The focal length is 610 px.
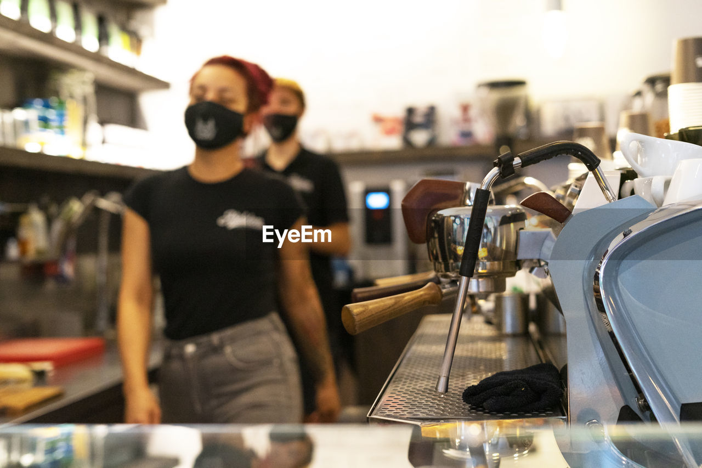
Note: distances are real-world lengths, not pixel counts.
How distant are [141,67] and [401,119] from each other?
4.25ft

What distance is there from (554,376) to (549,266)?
0.41 feet

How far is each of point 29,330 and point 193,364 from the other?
1.30 metres

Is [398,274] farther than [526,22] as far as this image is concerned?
No

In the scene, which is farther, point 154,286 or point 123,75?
point 123,75

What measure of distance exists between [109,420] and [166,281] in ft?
2.27

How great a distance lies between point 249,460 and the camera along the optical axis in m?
0.49

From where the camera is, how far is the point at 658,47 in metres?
2.95

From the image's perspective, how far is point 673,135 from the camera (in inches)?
26.5

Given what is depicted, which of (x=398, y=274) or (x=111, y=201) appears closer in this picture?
(x=398, y=274)

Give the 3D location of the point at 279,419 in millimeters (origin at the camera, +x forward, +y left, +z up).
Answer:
(1295, 151, -393)

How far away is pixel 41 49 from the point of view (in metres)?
2.23

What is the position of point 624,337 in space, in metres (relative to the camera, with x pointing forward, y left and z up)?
(0.52, -0.23, -0.09)

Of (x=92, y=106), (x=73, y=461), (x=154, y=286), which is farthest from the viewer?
(x=92, y=106)

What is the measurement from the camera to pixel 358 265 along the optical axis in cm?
277

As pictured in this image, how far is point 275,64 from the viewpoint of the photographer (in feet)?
10.8

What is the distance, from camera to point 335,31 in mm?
3258

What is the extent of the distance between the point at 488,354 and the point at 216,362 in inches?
27.6

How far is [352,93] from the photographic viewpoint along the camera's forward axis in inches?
127

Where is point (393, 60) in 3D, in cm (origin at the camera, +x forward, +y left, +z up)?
(322, -22, 91)

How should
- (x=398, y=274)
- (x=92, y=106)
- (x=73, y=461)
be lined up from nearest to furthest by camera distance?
1. (x=73, y=461)
2. (x=398, y=274)
3. (x=92, y=106)

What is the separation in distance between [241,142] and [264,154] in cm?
79

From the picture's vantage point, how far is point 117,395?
5.86ft
